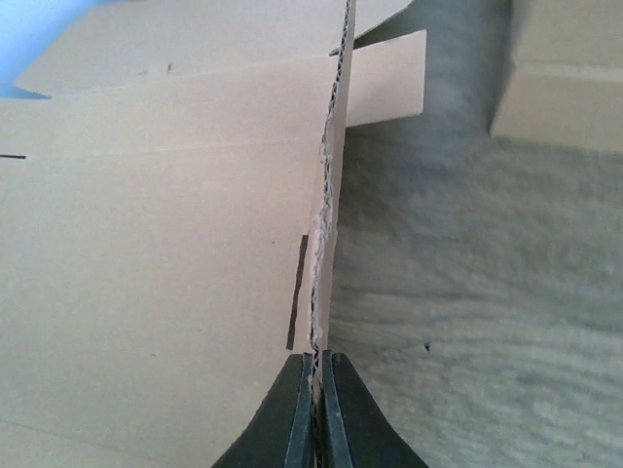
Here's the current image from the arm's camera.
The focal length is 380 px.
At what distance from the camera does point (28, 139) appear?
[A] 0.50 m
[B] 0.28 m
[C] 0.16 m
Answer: B
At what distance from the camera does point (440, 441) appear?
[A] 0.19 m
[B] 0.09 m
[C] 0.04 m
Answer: A
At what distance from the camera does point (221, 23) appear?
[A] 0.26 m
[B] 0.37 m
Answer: A
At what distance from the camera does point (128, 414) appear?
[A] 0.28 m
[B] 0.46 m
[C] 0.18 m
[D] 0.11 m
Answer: C
